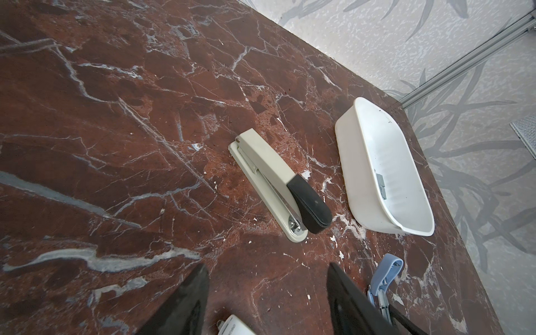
<question>in camera coordinates (x right, y down, z forward), what is the position of the large stapler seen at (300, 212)? use mm.</question>
<answer>[39, 50, 218]</answer>
